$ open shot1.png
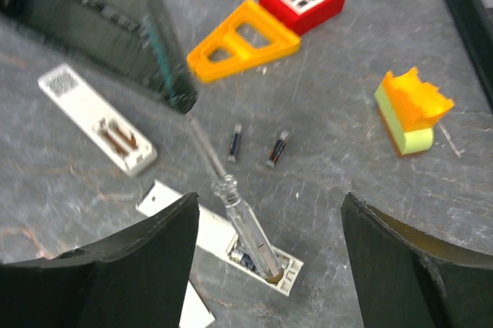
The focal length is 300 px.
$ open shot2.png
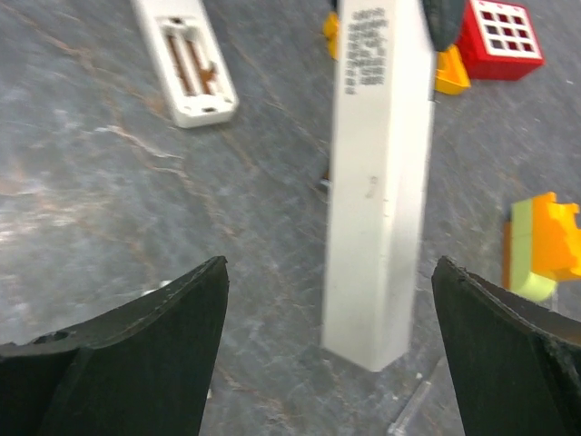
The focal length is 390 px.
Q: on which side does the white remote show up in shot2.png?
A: right
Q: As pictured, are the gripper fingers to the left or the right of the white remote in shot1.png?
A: right
